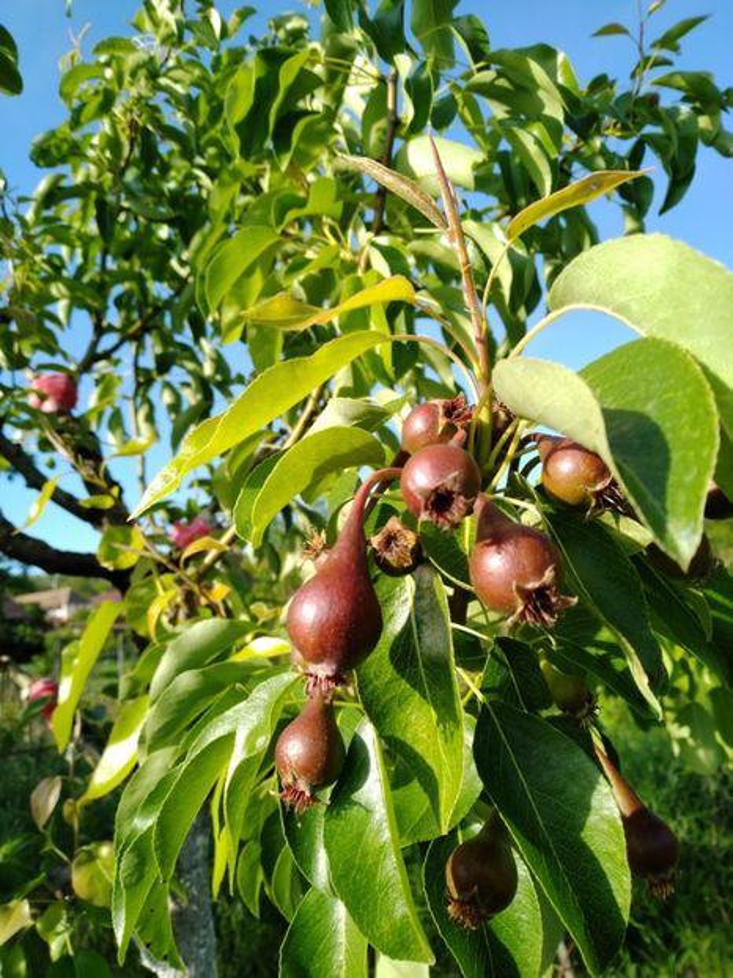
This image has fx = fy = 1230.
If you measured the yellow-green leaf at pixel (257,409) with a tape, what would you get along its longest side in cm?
6.9 cm
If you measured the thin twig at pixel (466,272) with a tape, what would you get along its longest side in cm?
6.6 cm
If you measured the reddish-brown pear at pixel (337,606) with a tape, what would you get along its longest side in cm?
4.3 cm
